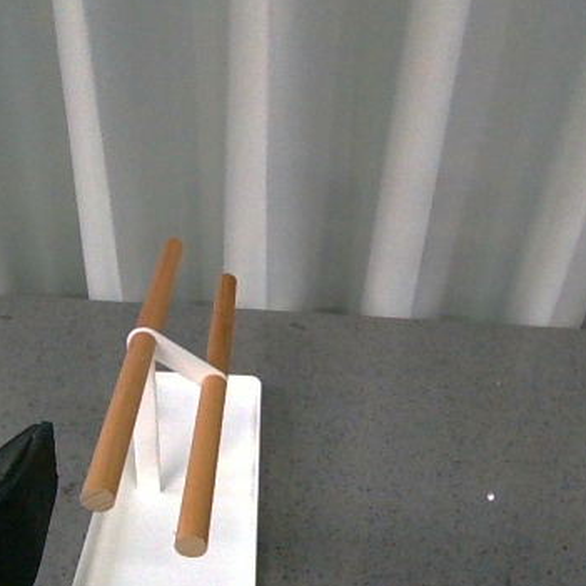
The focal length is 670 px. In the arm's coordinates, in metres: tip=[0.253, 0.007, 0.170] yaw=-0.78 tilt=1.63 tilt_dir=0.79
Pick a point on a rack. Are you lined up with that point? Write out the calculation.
Rack: at (171, 471)
Spot straight below the gripper: below the picture
Gap right in the picture ≈ -0.066 m
Gap up in the picture ≈ 0.292 m
Picture right, in the arm's axes = (cos(yaw), sin(yaw)) = (cos(-0.78), sin(-0.78)) = (0.711, -0.703)
Picture up, in the arm's axes = (-sin(yaw), cos(yaw)) = (0.703, 0.711)
Move = gap right × picture right + gap up × picture up = -0.066 × (0.711, -0.703) + 0.292 × (0.703, 0.711) = (0.158, 0.254) m
New position = tip + move = (0.253, 0.007) + (0.158, 0.254) = (0.411, 0.261) m
Length of the move = √(0.158² + 0.254²) = 0.299 m
Lined up (within 0.02 m)? 0.299 ≥ 0.02, so no
